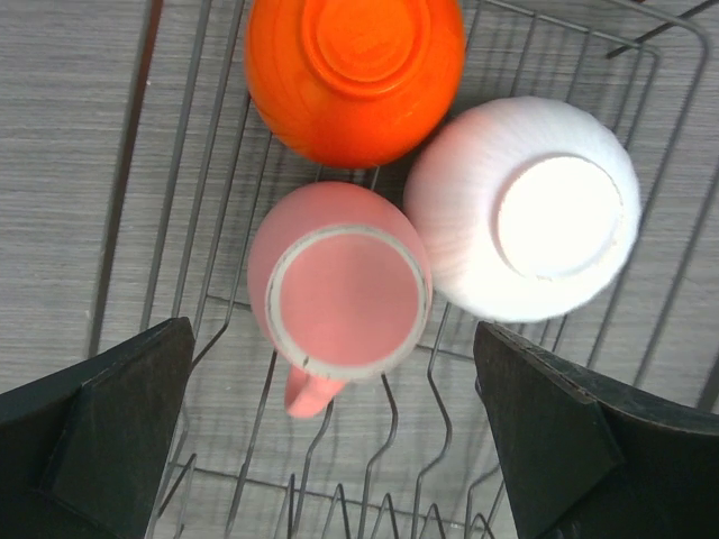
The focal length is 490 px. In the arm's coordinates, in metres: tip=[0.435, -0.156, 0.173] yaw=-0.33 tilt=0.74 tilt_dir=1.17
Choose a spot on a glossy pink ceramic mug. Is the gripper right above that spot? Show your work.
Glossy pink ceramic mug: pixel (338, 266)
Spot straight below the gripper: (327, 315)
Gap right in the picture ≈ 0.004 m
Gap up in the picture ≈ 0.017 m
Picture right, in the arm's axes = (cos(yaw), sin(yaw)) = (cos(-0.33), sin(-0.33)) = (0.946, -0.324)
Picture up, in the arm's axes = (-sin(yaw), cos(yaw)) = (0.324, 0.946)
Move = gap right × picture right + gap up × picture up = 0.004 × (0.946, -0.324) + 0.017 × (0.324, 0.946) = (0.009, 0.015) m
New position = tip + move = (0.435, -0.156) + (0.009, 0.015) = (0.444, -0.141) m
Length of the move = √(0.009² + 0.015²) = 0.017 m
Lined up (within 0.02 m)? 0.017 < 0.02, so yes
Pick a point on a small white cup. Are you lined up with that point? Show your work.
Small white cup: pixel (524, 204)
Spot straight below the gripper: (327, 315)
Gap right in the picture ≈ 0.082 m
Gap up in the picture ≈ 0.038 m
Picture right, in the arm's axes = (cos(yaw), sin(yaw)) = (cos(-0.33), sin(-0.33)) = (0.946, -0.324)
Picture up, in the arm's axes = (-sin(yaw), cos(yaw)) = (0.324, 0.946)
Move = gap right × picture right + gap up × picture up = 0.082 × (0.946, -0.324) + 0.038 × (0.324, 0.946) = (0.090, 0.009) m
New position = tip + move = (0.435, -0.156) + (0.090, 0.009) = (0.525, -0.147) m
Length of the move = √(0.090² + 0.009²) = 0.090 m
Lined up (within 0.02 m)? 0.090 ≥ 0.02, so no
